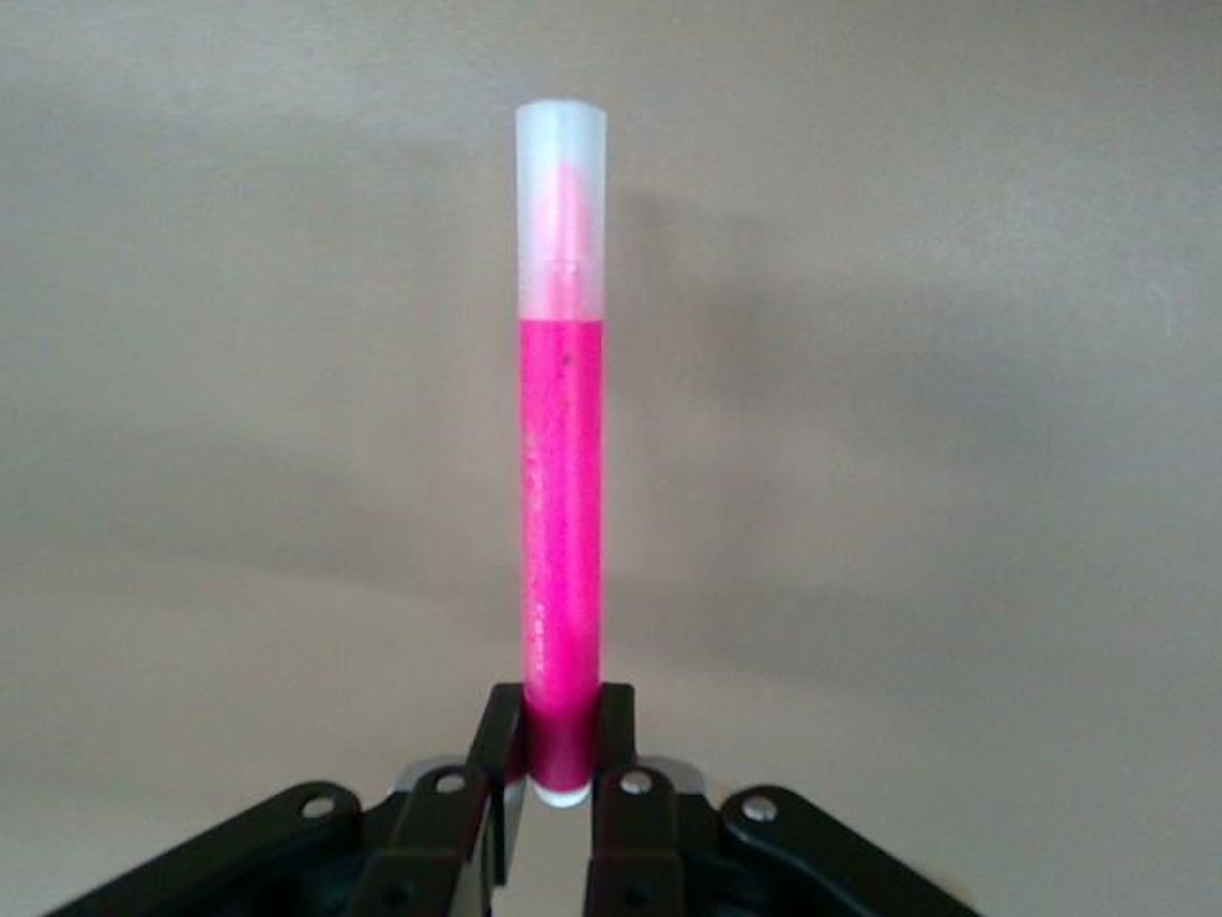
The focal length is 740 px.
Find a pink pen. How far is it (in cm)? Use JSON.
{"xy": [562, 134], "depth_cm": 11.7}
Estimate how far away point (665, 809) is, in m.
0.112
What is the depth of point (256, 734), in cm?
25.8
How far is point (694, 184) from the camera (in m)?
0.197
